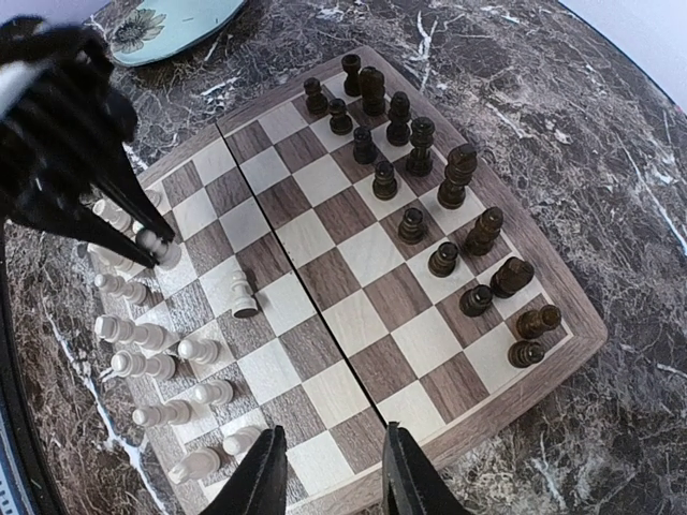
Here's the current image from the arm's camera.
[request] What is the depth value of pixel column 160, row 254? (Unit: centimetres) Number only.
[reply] 17.1
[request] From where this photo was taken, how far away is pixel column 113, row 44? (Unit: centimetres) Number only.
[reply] 36.0
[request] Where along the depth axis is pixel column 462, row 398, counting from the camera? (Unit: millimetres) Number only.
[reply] 184
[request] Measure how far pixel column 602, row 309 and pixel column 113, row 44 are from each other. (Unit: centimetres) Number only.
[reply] 58.3
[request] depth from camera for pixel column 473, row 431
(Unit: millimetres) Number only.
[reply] 177
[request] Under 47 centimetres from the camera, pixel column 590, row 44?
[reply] yes
